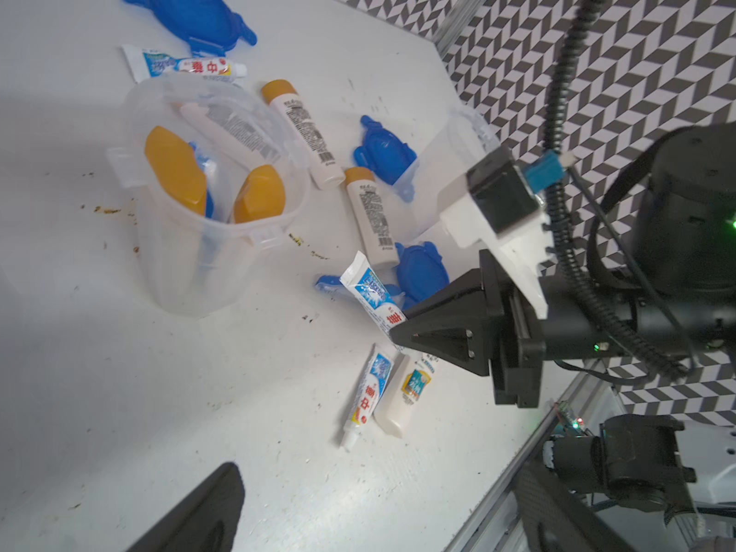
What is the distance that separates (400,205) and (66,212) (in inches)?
13.00

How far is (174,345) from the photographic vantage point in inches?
8.94

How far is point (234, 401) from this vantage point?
0.23 metres

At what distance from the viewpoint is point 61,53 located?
0.26 m

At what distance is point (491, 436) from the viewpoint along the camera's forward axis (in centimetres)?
37.8

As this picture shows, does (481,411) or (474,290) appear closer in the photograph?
(474,290)

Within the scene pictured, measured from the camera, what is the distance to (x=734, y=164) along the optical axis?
140 millimetres

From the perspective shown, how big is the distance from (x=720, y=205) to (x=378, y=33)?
62.2cm

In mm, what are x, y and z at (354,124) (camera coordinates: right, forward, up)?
(-17, 455, 201)

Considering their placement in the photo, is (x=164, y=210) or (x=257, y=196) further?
(x=257, y=196)

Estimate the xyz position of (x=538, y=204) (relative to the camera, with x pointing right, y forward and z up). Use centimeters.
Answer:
(8.3, 15.3, 3.2)

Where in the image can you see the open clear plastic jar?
(193, 277)

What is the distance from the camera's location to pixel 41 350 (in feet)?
0.61

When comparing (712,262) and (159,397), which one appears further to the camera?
(159,397)

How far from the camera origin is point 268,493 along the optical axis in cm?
22.4

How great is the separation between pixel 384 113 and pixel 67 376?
49.1 cm

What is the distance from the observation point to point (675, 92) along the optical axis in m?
0.49

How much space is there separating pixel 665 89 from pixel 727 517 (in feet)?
1.79
